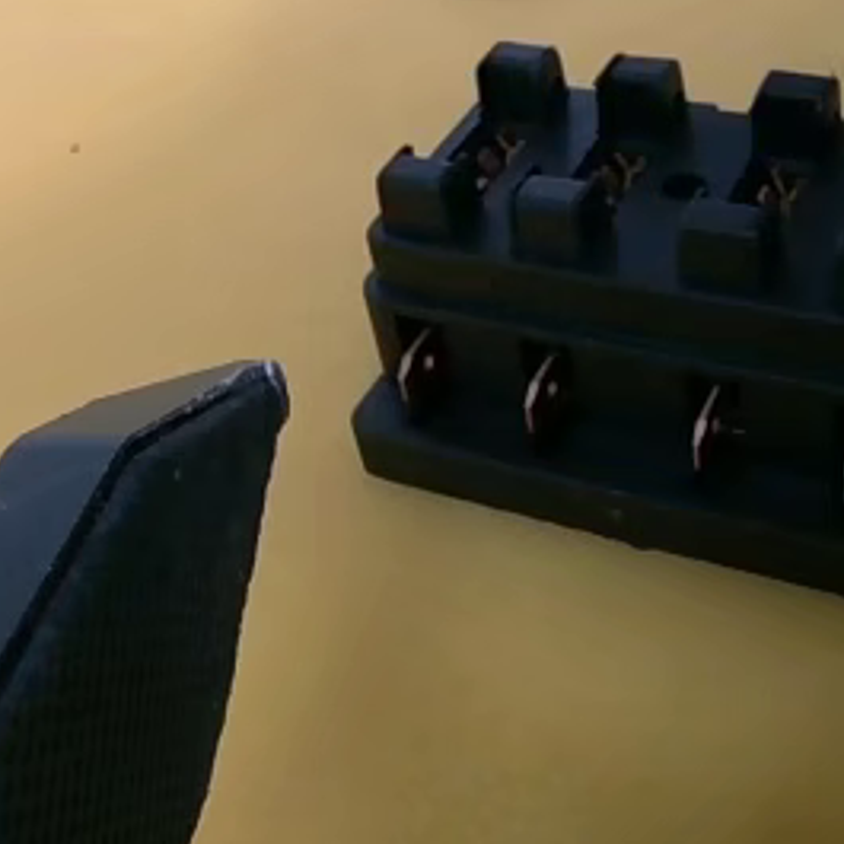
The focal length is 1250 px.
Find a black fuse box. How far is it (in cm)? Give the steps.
Pixel: (660, 336)
Endpoints: (670, 549), (786, 73)
Size in pixels = sqrt((786 - 670)^2 + (549 - 73)^2) = 490 px
True size ≈ 5.1 cm
Depth = focal length * true size / size in pixels = 1250 * 5.1 / 490 = 13.0 cm
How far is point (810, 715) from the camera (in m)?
0.113
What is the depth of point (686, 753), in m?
0.111
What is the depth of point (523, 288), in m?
0.129
